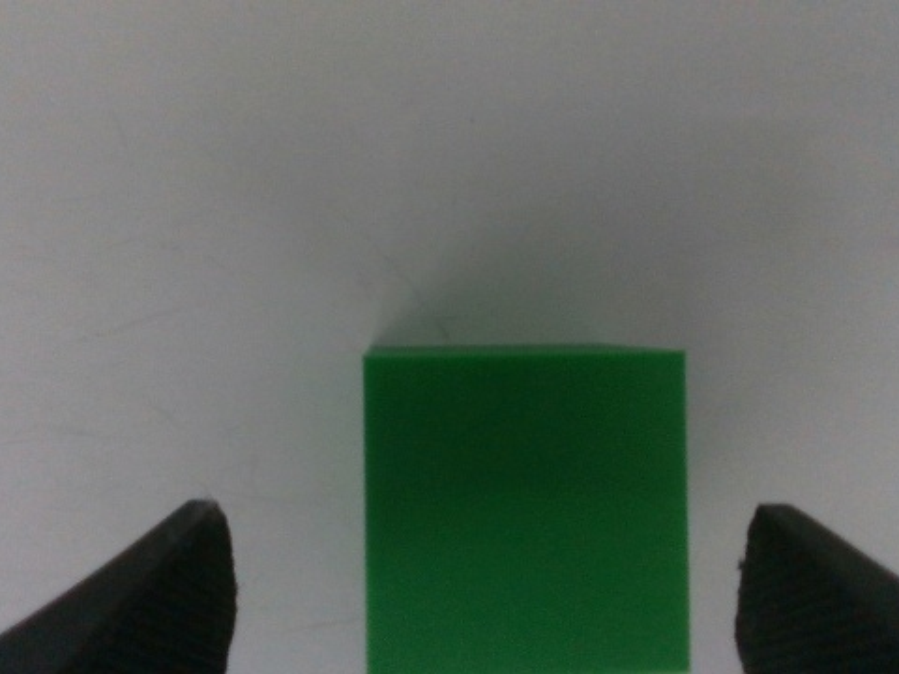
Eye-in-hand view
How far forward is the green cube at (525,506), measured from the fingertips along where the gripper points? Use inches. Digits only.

0.4

